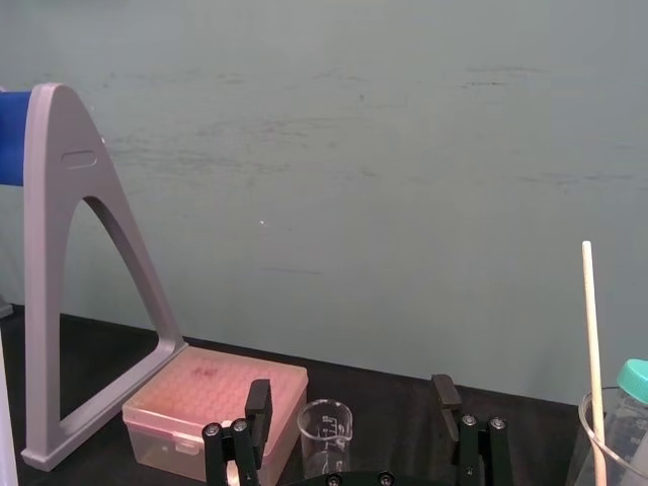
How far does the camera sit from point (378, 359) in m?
0.74

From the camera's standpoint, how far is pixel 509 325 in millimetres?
639

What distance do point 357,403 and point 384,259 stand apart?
331 millimetres

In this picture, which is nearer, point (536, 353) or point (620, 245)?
point (620, 245)

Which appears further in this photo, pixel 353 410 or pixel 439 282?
pixel 439 282

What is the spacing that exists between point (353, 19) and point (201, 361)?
0.49 meters

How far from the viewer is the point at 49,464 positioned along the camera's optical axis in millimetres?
294

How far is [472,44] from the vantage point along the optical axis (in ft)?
1.73

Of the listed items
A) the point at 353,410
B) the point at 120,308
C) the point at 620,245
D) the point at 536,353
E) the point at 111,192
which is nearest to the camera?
the point at 111,192

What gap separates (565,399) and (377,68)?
60.8 centimetres

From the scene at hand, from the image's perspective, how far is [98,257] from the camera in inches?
32.68

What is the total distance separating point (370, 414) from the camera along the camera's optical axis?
1.149 ft

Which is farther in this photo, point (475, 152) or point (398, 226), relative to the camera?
point (398, 226)

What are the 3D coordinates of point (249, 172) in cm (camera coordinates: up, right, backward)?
(13.0, -13.3, -67.7)

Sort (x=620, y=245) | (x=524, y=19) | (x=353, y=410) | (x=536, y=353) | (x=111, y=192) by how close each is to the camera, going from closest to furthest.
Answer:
1. (x=111, y=192)
2. (x=353, y=410)
3. (x=524, y=19)
4. (x=620, y=245)
5. (x=536, y=353)

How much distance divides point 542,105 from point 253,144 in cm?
42.9

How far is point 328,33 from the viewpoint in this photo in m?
0.57

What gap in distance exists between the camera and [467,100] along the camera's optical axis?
0.55 metres

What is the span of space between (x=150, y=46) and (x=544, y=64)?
0.59 meters

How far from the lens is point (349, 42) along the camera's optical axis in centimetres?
56.7

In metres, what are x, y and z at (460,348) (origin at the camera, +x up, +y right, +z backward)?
(-0.170, 0.226, -0.679)

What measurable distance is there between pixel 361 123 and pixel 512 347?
1.430 feet

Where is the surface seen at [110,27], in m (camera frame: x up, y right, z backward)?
(0.369, -0.361, -0.657)
